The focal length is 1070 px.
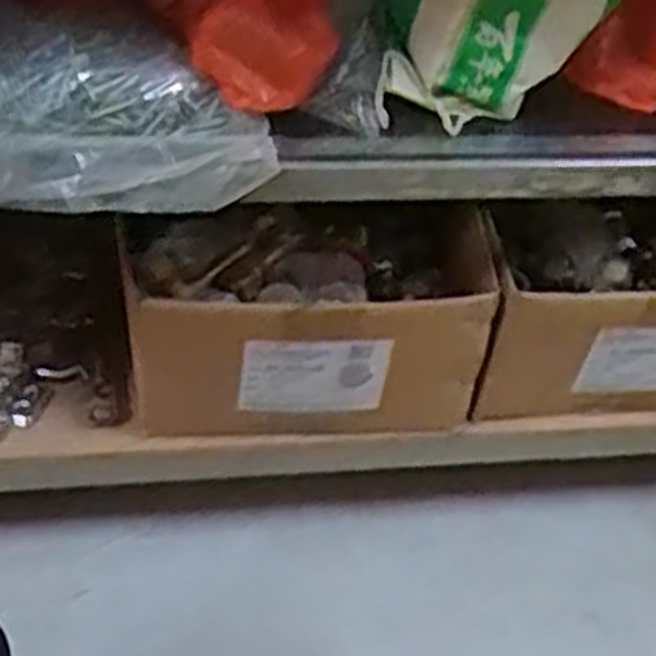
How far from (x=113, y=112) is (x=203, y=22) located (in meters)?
0.06

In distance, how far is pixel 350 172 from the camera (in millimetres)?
551

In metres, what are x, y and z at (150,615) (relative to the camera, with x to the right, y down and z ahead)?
(-0.119, 0.192, 0.730)

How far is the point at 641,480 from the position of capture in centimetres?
83.1

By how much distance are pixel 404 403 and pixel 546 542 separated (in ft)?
0.62

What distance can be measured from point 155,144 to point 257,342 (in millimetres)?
156

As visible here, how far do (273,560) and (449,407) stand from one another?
173 mm

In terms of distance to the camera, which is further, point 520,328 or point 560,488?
point 560,488

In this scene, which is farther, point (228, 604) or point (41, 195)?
point (228, 604)

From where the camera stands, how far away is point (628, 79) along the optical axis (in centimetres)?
60.4

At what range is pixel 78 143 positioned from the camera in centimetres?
50.7

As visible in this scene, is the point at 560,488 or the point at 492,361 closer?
the point at 492,361

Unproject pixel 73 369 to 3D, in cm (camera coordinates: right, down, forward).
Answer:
(-17.0, 2.7, 71.2)

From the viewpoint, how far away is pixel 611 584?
785 millimetres

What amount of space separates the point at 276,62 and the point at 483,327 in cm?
20.7

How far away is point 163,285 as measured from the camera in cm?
62.9

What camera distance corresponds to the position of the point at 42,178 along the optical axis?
0.50 metres

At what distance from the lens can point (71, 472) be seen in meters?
0.69

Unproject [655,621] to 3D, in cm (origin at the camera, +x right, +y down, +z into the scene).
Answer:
(22.5, 20.2, 77.1)

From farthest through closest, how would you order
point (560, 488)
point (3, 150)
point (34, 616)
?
point (560, 488)
point (34, 616)
point (3, 150)

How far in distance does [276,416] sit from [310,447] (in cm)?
4.1

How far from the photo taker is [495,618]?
76.9 centimetres

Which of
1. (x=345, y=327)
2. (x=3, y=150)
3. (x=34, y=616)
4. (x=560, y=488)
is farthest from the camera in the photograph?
(x=560, y=488)
